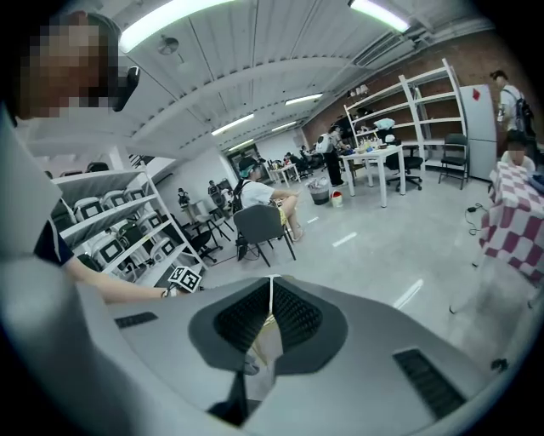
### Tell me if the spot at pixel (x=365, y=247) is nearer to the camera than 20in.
no

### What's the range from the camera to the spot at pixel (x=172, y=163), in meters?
3.667m

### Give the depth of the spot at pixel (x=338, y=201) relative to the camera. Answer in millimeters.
2048mm

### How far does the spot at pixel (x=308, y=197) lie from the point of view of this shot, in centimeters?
310.5cm

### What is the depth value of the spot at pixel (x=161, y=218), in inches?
62.5in

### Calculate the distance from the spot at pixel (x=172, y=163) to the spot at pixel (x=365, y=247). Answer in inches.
219.0in

